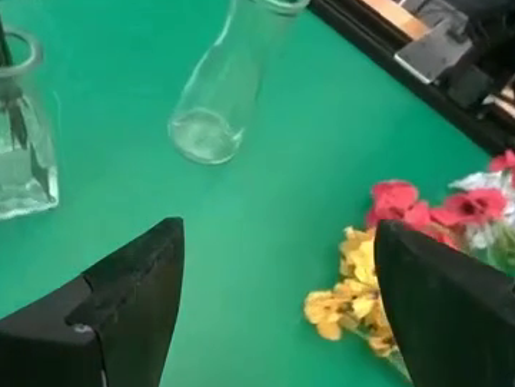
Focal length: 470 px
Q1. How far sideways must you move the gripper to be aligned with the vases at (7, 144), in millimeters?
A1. The TCP must translate sideways to align with the vases at (7, 144), by 115 mm to the left.

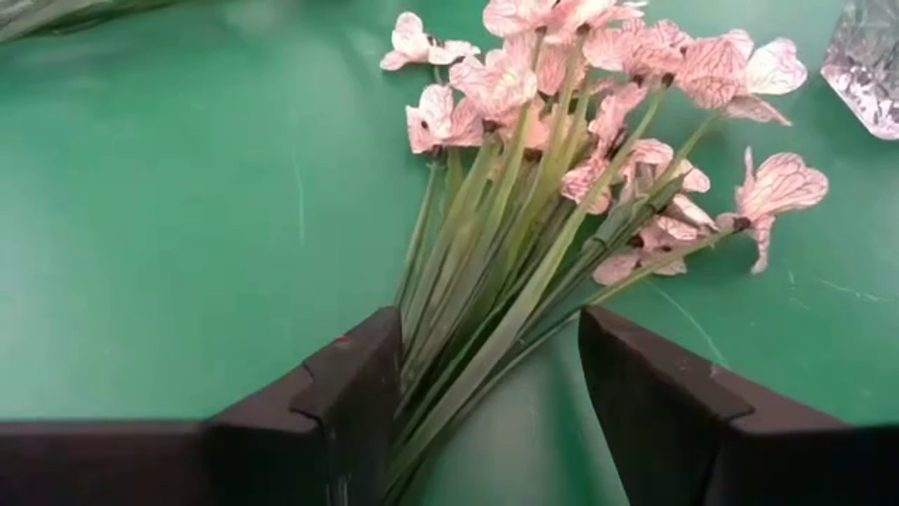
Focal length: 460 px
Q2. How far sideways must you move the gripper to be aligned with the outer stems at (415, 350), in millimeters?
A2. The TCP must translate sideways to align with the outer stems at (415, 350), by 19 mm to the left.

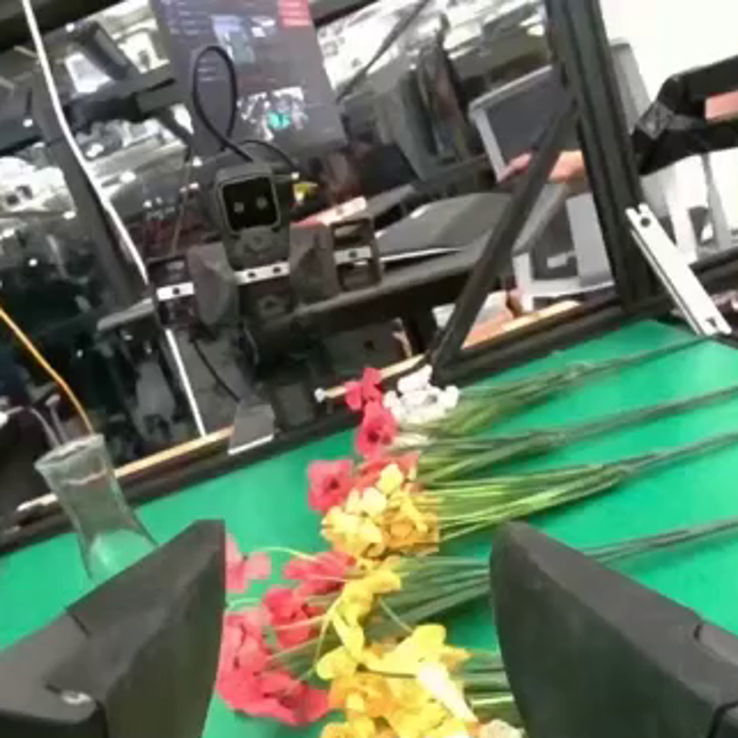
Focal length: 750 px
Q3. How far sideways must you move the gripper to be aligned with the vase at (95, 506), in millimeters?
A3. The TCP must translate sideways to align with the vase at (95, 506), by 141 mm to the left.

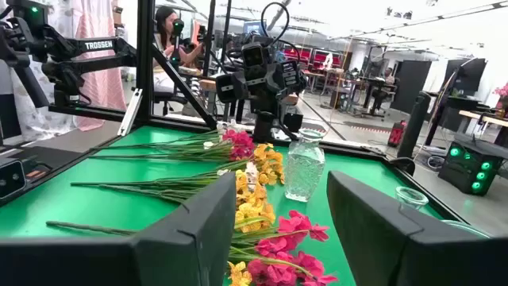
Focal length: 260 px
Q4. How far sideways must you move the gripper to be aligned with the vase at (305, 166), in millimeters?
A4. The TCP must translate sideways to align with the vase at (305, 166), by 83 mm to the right.

